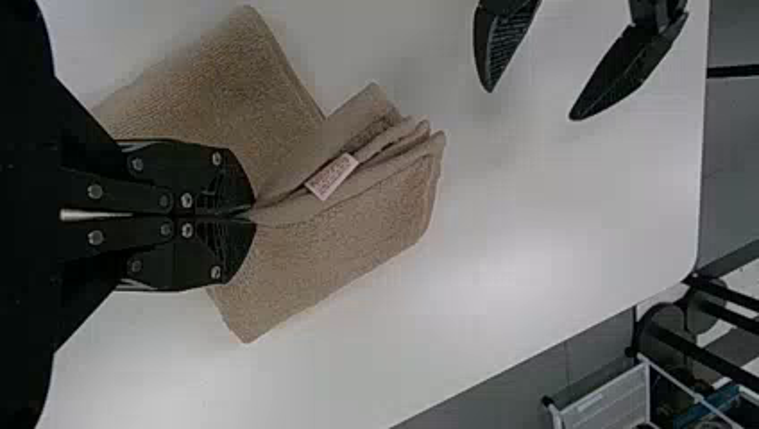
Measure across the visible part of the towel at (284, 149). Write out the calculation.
Real size: about 23.4 cm
Opposite edges: (211, 32), (362, 273)
Apparent size = sqrt((362 - 211)^2 + (273 - 32)^2) = 284 px
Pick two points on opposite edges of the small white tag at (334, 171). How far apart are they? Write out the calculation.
Real size: about 4.3 cm
Opposite edges: (313, 193), (351, 155)
Apparent size = sqrt((351 - 313)^2 + (193 - 155)^2) = 54 px
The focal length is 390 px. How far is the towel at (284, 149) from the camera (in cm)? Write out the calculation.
Depth = focal length * real size / apparent size = 390 * 23.4 / 284 = 32.1 cm
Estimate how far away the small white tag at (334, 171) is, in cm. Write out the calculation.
Depth = focal length * real size / apparent size = 390 * 4.3 / 54 = 31.1 cm
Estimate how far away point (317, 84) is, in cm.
33.2
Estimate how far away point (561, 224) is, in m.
0.460
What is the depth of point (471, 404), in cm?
163.0
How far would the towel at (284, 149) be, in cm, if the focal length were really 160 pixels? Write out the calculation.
Depth = focal length * real size / apparent size = 160 * 23.4 / 284 = 13.2 cm
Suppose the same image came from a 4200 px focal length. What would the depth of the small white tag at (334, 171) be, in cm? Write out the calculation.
Depth = focal length * real size / apparent size = 4200 * 4.3 / 54 = 334.4 cm
